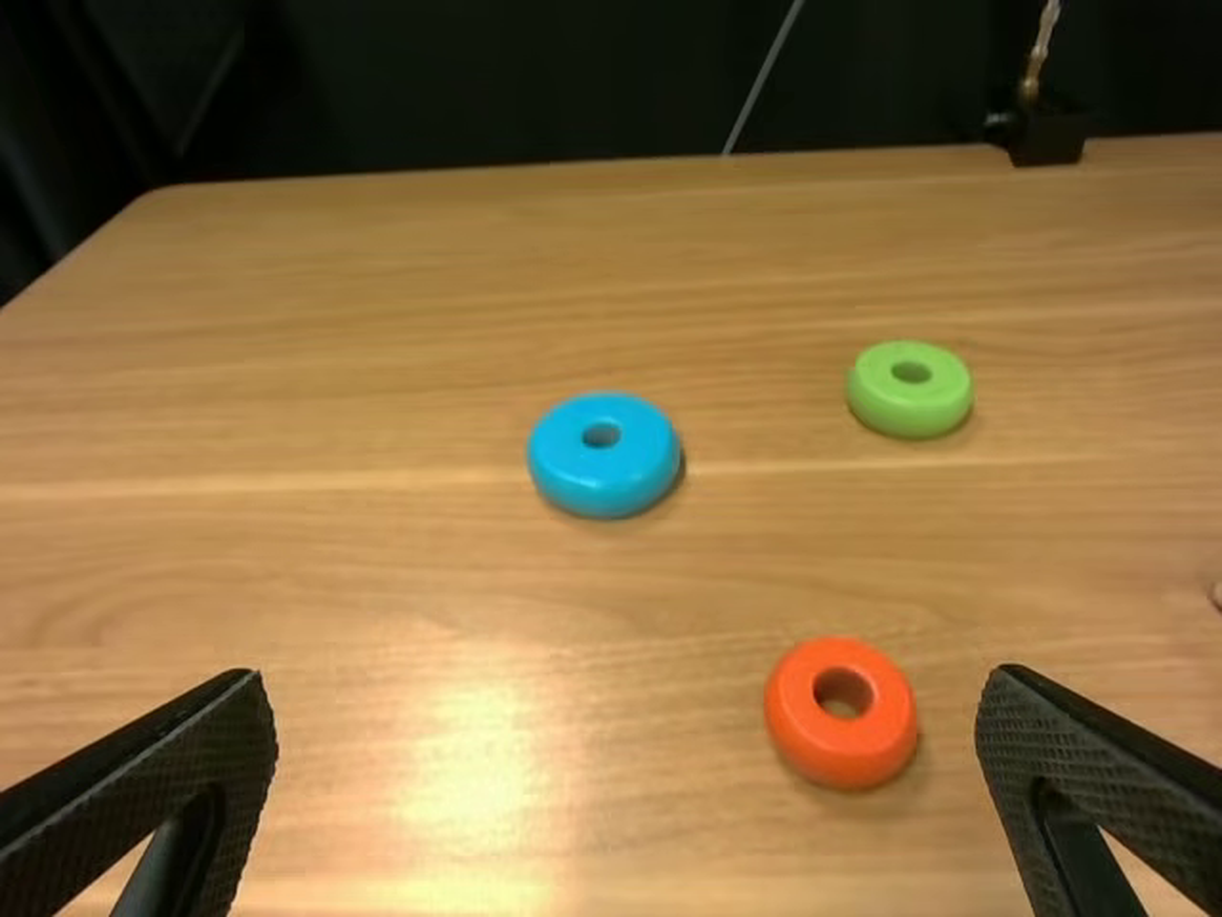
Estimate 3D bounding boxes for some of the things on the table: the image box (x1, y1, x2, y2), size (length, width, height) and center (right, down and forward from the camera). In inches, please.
red ring: [766, 638, 918, 789]; [1.6, 1.5, 0.8]; [2.5, 3.0, 8.4] in
blue ring: [527, 394, 682, 518]; [2.3, 2.2, 0.8]; [-0.1, 0.1, 11.9] in

